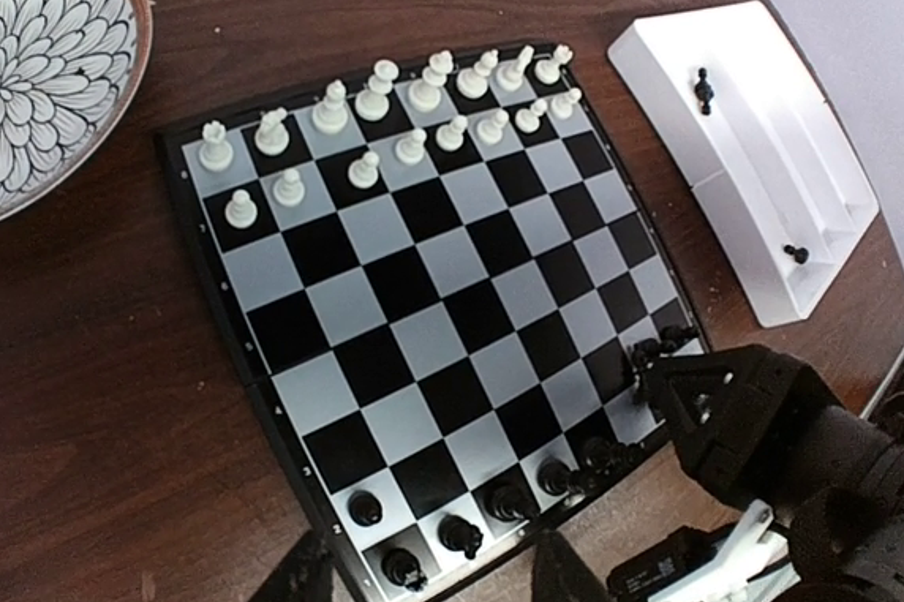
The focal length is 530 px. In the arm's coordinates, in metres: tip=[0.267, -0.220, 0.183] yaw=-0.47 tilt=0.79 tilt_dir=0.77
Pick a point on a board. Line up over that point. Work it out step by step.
Board: pixel (430, 327)
Going straight down, the gripper lands at: (329, 488)
Offset right in the image ~ 0.048 m
Offset up in the image ~ 0.082 m
Image right, in the arm's axes = (cos(yaw), sin(yaw)) = (cos(-0.47), sin(-0.47)) = (0.892, -0.453)
Image up, in the arm's axes = (-sin(yaw), cos(yaw)) = (0.453, 0.892)
Move = offset right * image right + offset up * image up = 0.048 * (0.892, -0.453) + 0.082 * (0.453, 0.892) = (0.080, 0.051) m
Target = tip + move = (0.267, -0.220) + (0.080, 0.051) = (0.347, -0.169) m
Distance to move = sqrt(0.080**2 + 0.051**2) = 0.095 m
Already lined up (within 0.02 m)? 0.095 >= 0.02, so no
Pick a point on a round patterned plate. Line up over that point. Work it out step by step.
Round patterned plate: pixel (29, 35)
Going straight down, the gripper lands at: (329, 488)
Offset right in the image ~ -0.215 m
Offset up in the image ~ 0.242 m
Image right, in the arm's axes = (cos(yaw), sin(yaw)) = (cos(-0.47), sin(-0.47)) = (0.892, -0.453)
Image up, in the arm's axes = (-sin(yaw), cos(yaw)) = (0.453, 0.892)
Move = offset right * image right + offset up * image up = -0.215 * (0.892, -0.453) + 0.242 * (0.453, 0.892) = (-0.082, 0.313) m
Target = tip + move = (0.267, -0.220) + (-0.082, 0.313) = (0.185, 0.093) m
Distance to move = sqrt((-0.082)**2 + 0.313**2) = 0.324 m
Already lined up (within 0.02 m)? 0.324 >= 0.02, so no
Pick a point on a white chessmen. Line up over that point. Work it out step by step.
White chessmen: pixel (373, 98)
Going straight down, the gripper lands at: (329, 488)
Offset right in the image ~ 0.011 m
Offset up in the image ~ 0.206 m
Image right, in the arm's axes = (cos(yaw), sin(yaw)) = (cos(-0.47), sin(-0.47)) = (0.892, -0.453)
Image up, in the arm's axes = (-sin(yaw), cos(yaw)) = (0.453, 0.892)
Move = offset right * image right + offset up * image up = 0.011 * (0.892, -0.453) + 0.206 * (0.453, 0.892) = (0.103, 0.179) m
Target = tip + move = (0.267, -0.220) + (0.103, 0.179) = (0.370, -0.041) m
Distance to move = sqrt(0.103**2 + 0.179**2) = 0.207 m
Already lined up (within 0.02 m)? 0.207 >= 0.02, so no
